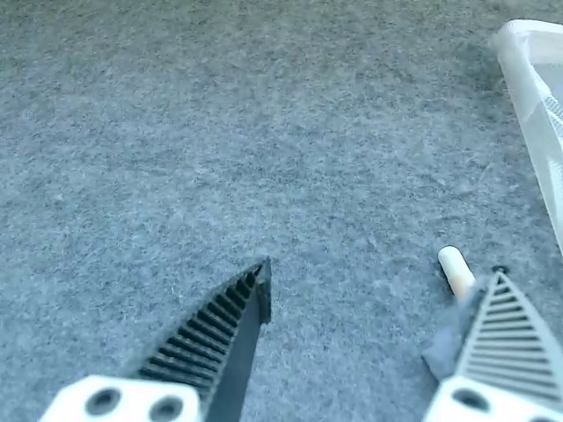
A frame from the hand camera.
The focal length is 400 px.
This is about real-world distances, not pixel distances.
(1) How far is point (444, 197) away from point (54, 236)?
Solution: 232 millimeters.
(2) From this vantage point, how far off is point (91, 284)?
Solution: 224 millimeters.
(3) distance from point (515, 232) to point (91, 284)?
Solution: 234 millimeters.
(4) depth of point (186, 353)
Solution: 91 millimeters.
(5) is point (444, 197) nearer to camera compared to point (416, 82)
Solution: Yes.
(6) At what distance from the camera does point (515, 232) appear?
Solution: 214 millimeters.
(7) Can you tell me whether point (3, 51) or point (54, 236) is closer to the camera?
Solution: Point (54, 236).
(8) I'm wondering how far point (416, 82) is from point (186, 353).
Solution: 244 millimeters.
